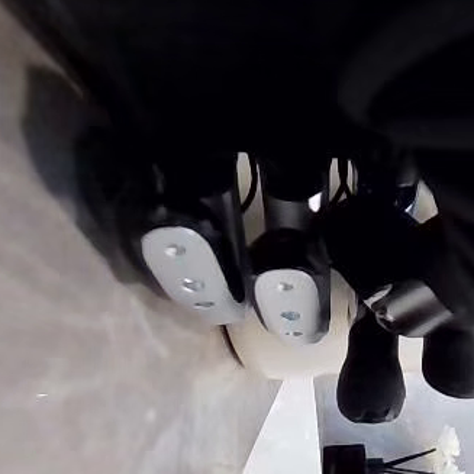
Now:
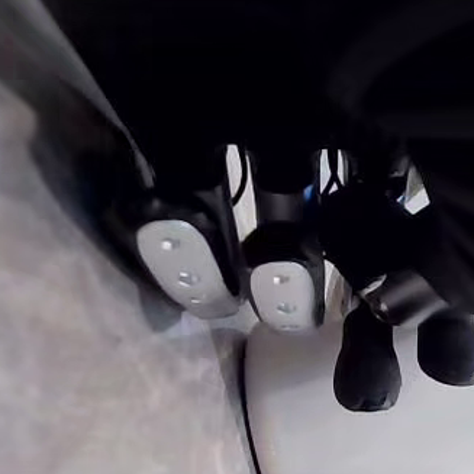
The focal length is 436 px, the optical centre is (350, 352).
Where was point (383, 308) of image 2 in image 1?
on the gripper
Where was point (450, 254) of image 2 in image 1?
on the gripper
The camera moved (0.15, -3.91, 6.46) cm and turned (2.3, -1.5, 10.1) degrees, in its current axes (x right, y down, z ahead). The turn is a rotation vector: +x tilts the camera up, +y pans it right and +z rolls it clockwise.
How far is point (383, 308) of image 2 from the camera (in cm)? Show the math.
Match in image 1: it moves with the camera, so can't triangulate
Depth by eye ~ 8.8 cm
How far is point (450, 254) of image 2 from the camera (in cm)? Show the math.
Match in image 1: it moves with the camera, so can't triangulate
Depth by eye ~ 6.7 cm
